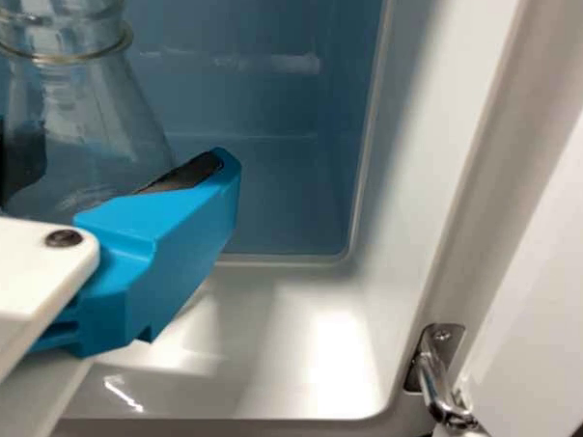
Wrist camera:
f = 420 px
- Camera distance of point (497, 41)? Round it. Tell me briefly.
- Seen from the camera, point (497, 41) lies at a depth of 8 centimetres.
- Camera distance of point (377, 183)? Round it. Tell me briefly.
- Seen from the camera, point (377, 183) lies at a depth of 16 centimetres.
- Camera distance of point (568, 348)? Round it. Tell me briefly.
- Seen from the camera, point (568, 348) lies at a depth of 9 centimetres.
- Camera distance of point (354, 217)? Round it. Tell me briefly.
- Seen from the camera, point (354, 217) lies at a depth of 20 centimetres.
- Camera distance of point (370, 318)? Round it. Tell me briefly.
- Seen from the camera, point (370, 318) lies at a depth of 17 centimetres.
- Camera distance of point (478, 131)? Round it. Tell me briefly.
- Seen from the camera, point (478, 131) lies at a depth of 9 centimetres.
